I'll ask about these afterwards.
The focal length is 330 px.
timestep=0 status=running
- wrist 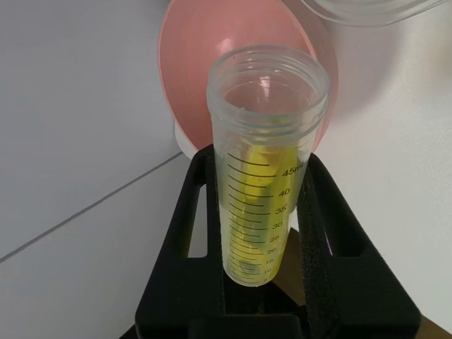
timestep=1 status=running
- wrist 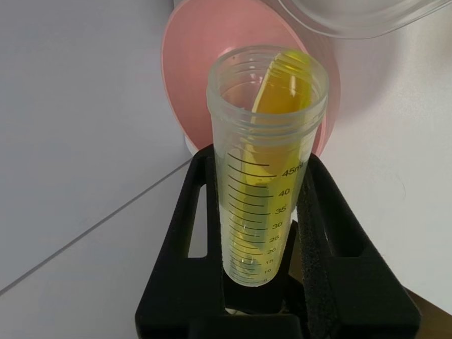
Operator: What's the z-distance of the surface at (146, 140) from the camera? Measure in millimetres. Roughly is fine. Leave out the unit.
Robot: 383
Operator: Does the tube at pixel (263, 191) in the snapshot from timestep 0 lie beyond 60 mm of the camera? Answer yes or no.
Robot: yes
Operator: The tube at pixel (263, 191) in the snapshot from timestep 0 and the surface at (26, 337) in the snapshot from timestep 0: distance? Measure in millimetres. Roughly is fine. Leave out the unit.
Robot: 417
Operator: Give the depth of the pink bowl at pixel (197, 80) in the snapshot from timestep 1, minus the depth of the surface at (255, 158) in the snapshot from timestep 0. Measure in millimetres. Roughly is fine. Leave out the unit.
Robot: 192
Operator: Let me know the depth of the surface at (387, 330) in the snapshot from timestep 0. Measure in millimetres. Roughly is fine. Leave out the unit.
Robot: 63
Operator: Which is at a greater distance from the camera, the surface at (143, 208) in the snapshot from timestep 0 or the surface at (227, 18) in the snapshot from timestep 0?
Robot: surface at (143, 208) in the snapshot from timestep 0
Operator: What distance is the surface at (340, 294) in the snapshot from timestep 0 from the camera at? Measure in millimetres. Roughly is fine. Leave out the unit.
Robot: 68
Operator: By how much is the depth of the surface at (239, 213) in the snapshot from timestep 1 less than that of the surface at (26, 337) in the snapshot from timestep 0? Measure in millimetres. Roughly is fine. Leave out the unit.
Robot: 265
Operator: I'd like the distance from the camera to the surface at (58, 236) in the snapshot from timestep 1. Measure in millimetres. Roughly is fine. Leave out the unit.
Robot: 339
